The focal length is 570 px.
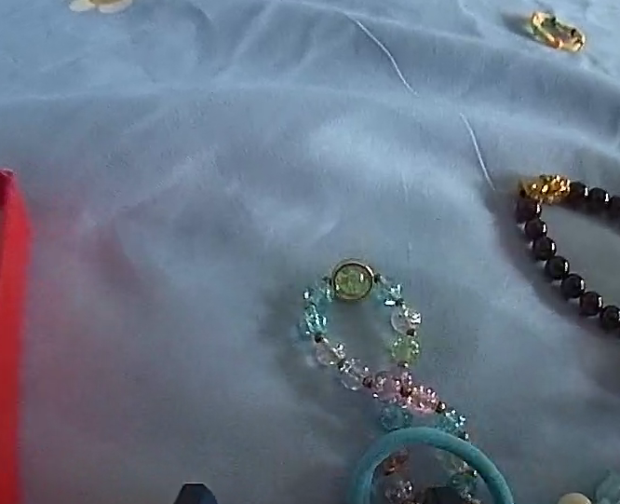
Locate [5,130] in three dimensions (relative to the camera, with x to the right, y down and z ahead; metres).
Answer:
(-0.110, -0.048, 0.187)

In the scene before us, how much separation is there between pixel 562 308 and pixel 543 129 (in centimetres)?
7.8

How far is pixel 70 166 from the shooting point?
18.0 cm

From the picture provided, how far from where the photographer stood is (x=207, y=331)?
0.496 feet

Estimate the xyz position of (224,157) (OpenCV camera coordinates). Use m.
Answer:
(-0.027, -0.031, 0.184)

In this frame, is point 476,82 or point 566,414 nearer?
point 566,414

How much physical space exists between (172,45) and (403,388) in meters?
0.171

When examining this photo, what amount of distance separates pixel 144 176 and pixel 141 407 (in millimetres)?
77

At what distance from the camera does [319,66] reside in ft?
0.713

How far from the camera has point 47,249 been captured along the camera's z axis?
168mm

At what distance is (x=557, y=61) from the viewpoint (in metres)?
0.228

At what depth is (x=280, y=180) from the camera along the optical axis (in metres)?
0.181

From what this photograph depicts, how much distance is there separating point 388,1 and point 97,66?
0.144m

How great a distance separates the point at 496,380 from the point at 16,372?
0.423 ft

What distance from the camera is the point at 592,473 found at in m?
0.128

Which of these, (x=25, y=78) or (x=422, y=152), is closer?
(x=422, y=152)

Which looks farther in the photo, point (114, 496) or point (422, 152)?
point (422, 152)

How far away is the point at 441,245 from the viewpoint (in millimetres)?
170

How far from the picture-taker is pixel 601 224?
18.0cm

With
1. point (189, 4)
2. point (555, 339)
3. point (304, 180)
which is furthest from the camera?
point (189, 4)

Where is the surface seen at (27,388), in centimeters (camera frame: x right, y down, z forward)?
(-7.7, 3.4, 13.8)

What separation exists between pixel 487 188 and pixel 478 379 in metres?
0.069

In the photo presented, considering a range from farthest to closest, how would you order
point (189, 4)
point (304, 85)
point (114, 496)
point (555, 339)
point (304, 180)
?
point (189, 4) > point (304, 85) > point (304, 180) > point (555, 339) > point (114, 496)
